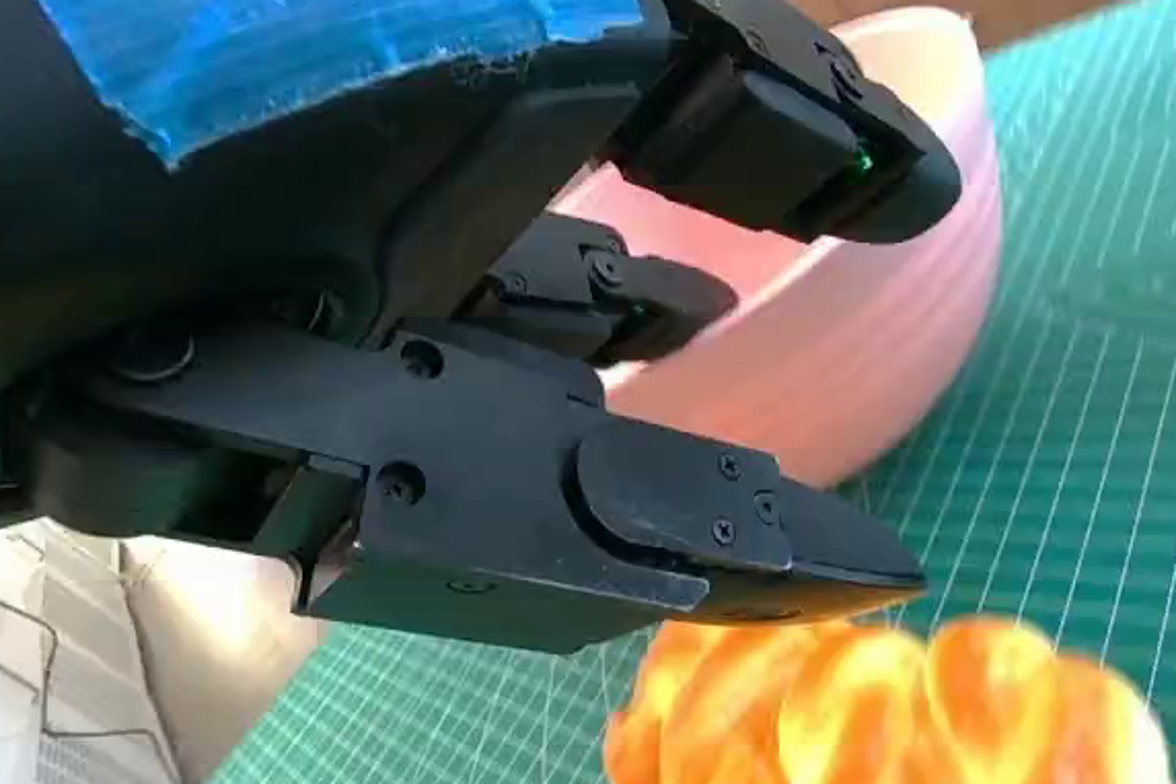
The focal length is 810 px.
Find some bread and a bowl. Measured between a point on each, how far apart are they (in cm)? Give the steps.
Bread: at (883, 756), depth: about 13.8 cm
Bowl: at (883, 322), depth: about 18.2 cm
Difference across the image: about 8.0 cm
Depth difference = 18.2 - 13.8 = 4.4 cm
Straight-line distance = sqrt(difference across the image^2 + depth difference^2) = sqrt(8.0^2 + 4.4^2) = 9.1 cm
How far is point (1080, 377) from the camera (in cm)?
23.5
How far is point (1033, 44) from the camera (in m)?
0.430
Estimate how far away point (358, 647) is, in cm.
36.3
